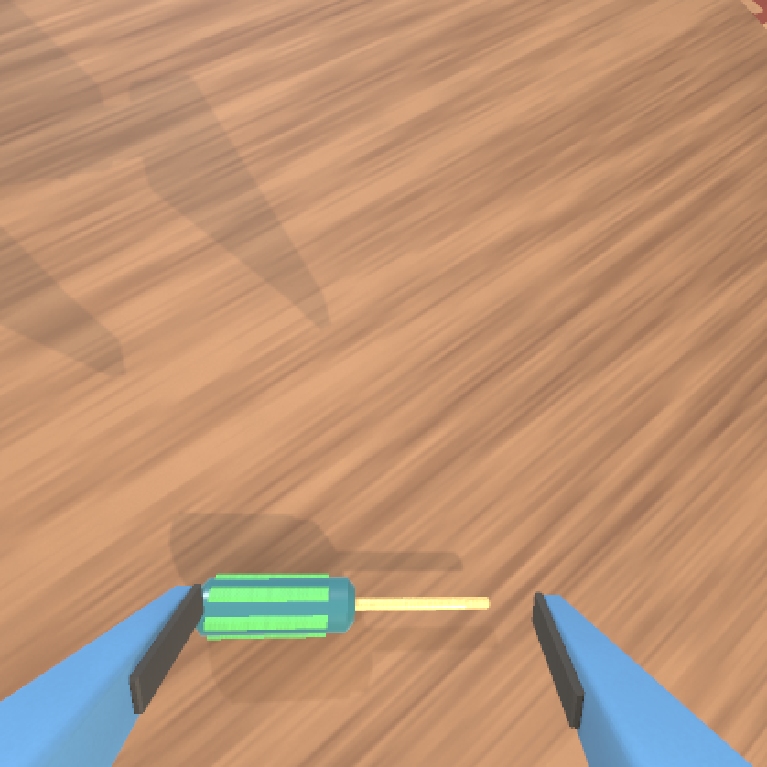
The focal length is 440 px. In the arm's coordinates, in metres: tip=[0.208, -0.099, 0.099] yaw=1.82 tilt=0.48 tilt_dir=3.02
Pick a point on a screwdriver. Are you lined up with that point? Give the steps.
Screwdriver: at (299, 606)
Spot straight below the gripper: (351, 557)
Gap right in the picture ≈ -0.019 m
Gap up in the picture ≈ -0.013 m
Picture right, in the arm's axes = (cos(yaw), sin(yaw)) = (cos(1.82), sin(1.82)) = (-0.247, 0.969)
Picture up, in the arm's axes = (-sin(yaw), cos(yaw)) = (-0.969, -0.247)
Move = gap right × picture right + gap up × picture up = -0.019 × (-0.247, 0.969) + (-0.013) × (-0.969, -0.247) = (0.017, -0.015) m
New position = tip + move = (0.208, -0.099) + (0.017, -0.015) = (0.225, -0.114) m
Length of the move = √(0.017² + (-0.015)²) = 0.023 m
Lined up (within 0.02 m)? 0.023 ≥ 0.02, so no
